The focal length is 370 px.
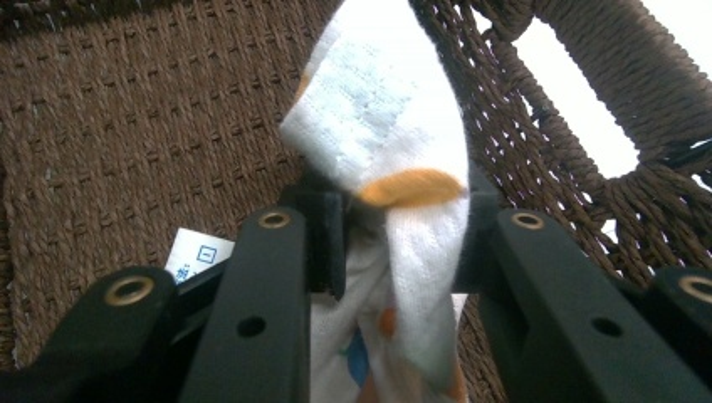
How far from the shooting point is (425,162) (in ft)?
0.25

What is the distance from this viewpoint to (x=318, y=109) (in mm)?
82

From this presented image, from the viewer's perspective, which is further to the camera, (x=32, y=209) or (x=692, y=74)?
(x=32, y=209)

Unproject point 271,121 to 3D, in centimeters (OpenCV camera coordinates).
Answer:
(-4.8, -4.5, 20.4)

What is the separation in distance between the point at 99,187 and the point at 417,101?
0.17 metres

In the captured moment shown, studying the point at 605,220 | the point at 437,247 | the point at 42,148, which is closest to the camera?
the point at 437,247

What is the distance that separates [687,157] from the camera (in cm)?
12.4

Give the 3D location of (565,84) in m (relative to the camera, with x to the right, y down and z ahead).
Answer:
(0.140, -0.078, 0.242)

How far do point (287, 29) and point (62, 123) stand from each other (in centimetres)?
13.4

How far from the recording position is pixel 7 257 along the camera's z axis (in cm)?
16.4

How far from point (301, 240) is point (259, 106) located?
154 millimetres

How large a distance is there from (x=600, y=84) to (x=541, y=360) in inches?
5.02

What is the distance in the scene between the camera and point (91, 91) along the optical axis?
0.635 feet

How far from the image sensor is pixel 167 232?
178 mm

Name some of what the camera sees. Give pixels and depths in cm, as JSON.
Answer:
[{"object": "small white label", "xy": [200, 254], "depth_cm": 17.3}, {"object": "spotted cloth", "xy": [395, 143], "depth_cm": 7.9}]

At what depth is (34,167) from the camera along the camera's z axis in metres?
0.18

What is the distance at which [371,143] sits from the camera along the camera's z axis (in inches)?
3.18

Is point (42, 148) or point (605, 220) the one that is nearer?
point (605, 220)
